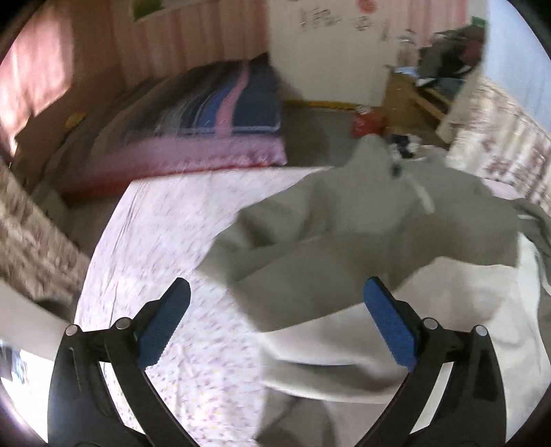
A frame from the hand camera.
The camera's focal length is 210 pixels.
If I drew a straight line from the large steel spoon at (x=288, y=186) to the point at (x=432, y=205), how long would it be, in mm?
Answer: I can't see the large steel spoon here.
